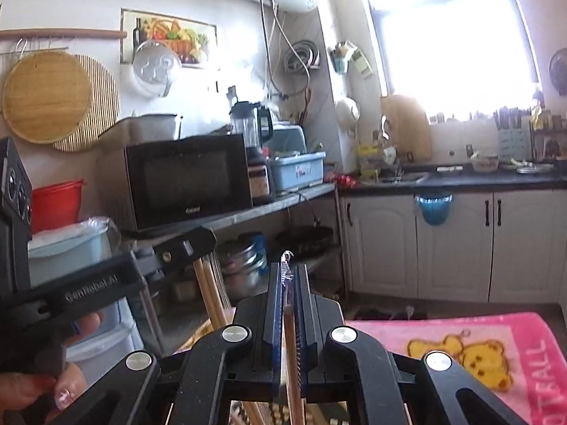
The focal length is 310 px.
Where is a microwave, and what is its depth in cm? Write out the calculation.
Location: (155, 184)
Endpoints: (168, 140), (179, 221)
Size in pixels = √((179 - 168)² + (221 - 140)²) = 82 px
True size ≈ 24.7 cm
Depth = focal length × true size / size in pixels = 310 × 24.7 / 82 = 93.4 cm
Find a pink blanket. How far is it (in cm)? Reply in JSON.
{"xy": [513, 353], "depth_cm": 39.4}
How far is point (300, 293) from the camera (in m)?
0.100
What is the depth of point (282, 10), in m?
1.814
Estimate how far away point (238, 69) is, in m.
1.638
